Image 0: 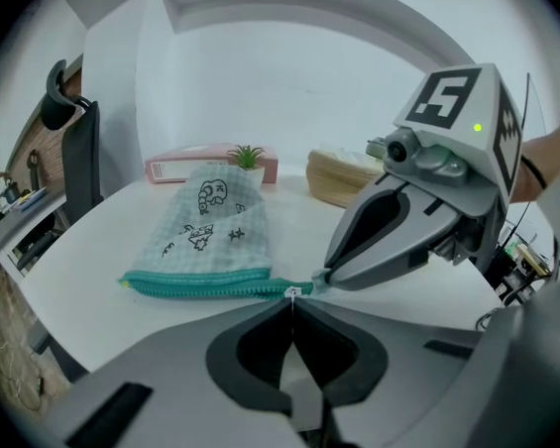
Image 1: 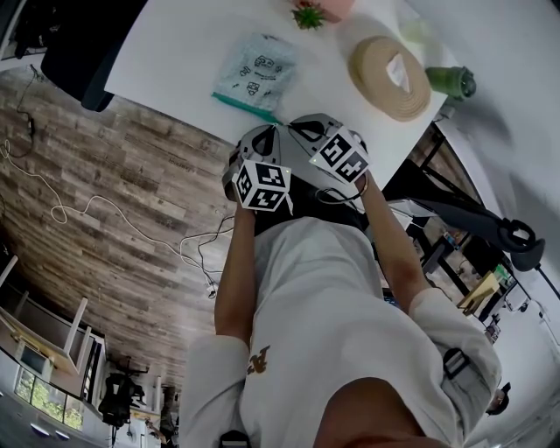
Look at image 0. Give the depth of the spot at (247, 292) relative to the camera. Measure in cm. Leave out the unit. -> 11.0
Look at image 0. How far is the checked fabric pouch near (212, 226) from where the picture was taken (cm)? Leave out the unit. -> 14.2
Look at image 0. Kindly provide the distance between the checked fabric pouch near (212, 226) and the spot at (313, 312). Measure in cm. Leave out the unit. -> 11.8
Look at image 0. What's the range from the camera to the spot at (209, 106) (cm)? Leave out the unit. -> 48.7
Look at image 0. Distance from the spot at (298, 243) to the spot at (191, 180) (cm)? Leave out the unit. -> 16.9
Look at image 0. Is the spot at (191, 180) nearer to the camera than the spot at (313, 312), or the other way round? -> spot at (313, 312)
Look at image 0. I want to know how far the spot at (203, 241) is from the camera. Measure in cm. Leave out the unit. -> 13.0
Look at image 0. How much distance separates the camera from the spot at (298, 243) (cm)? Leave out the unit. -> 18.6
